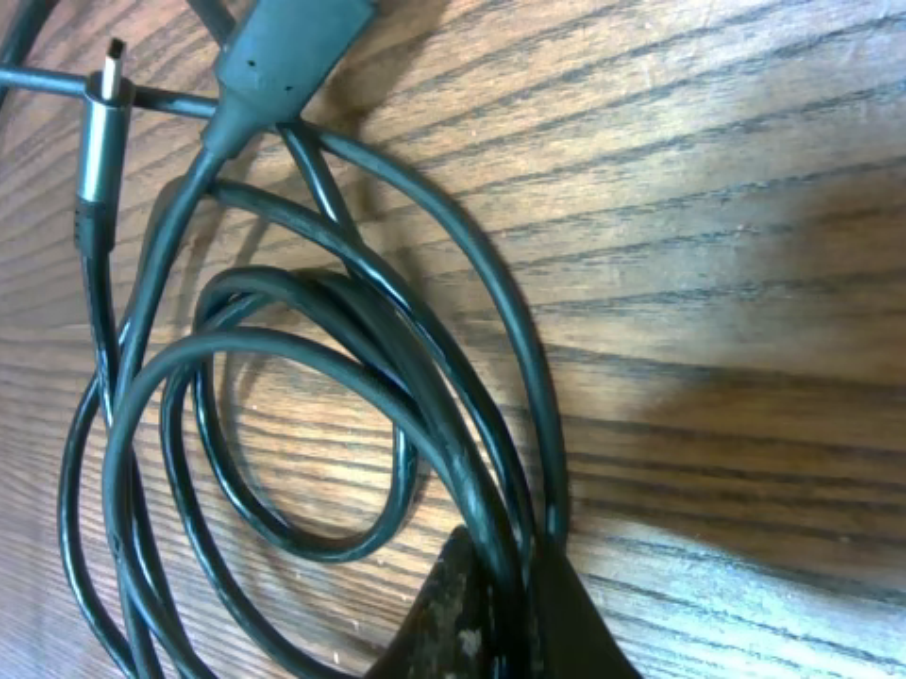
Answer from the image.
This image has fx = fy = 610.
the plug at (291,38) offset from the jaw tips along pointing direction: 3 centimetres.
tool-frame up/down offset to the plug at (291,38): Up: 7 centimetres.
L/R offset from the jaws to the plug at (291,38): Left: 4 centimetres.
